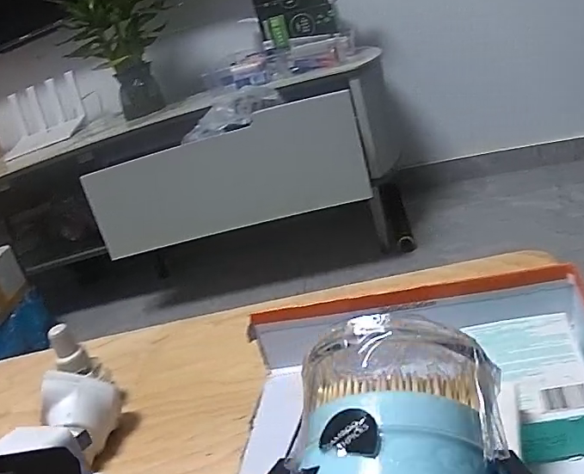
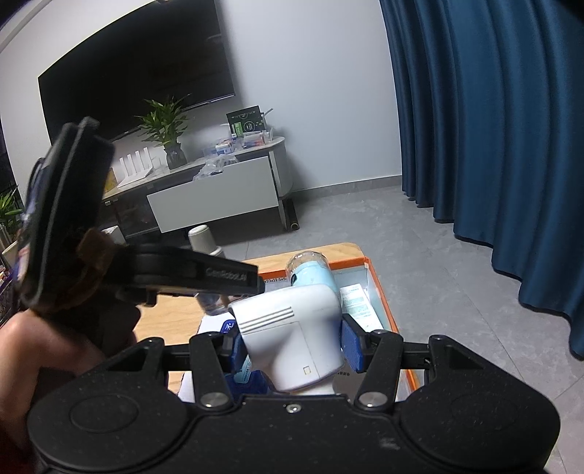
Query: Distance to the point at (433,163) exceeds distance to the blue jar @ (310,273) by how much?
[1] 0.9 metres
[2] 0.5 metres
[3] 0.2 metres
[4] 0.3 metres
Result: 1
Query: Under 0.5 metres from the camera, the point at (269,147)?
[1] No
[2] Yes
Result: 1
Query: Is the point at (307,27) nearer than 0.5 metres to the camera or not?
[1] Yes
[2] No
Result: 2
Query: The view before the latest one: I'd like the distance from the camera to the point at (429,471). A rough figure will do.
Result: 0.1 metres.
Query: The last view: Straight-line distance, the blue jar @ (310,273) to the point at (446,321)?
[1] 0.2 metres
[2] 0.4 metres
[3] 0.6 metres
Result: 3
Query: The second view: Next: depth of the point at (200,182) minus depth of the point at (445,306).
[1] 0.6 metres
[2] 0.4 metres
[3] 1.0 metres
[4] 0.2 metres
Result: 2
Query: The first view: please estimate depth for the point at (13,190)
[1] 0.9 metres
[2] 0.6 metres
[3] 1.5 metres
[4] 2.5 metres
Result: 3
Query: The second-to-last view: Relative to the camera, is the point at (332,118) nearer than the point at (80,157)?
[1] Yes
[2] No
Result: 1
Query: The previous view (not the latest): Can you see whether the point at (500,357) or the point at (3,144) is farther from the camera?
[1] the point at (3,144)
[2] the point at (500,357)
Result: 1
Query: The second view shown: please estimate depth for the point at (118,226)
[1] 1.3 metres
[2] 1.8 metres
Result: 1
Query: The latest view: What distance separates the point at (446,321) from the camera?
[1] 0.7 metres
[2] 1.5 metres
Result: 1
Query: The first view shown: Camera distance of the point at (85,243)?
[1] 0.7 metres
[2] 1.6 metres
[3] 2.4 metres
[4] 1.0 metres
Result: 2
